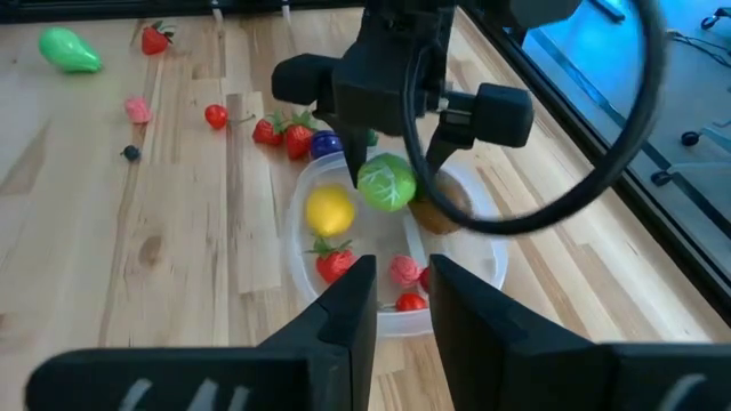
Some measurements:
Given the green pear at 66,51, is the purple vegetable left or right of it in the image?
Right.
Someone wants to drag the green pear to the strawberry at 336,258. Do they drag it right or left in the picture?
Right.
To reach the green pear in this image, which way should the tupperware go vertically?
Up.
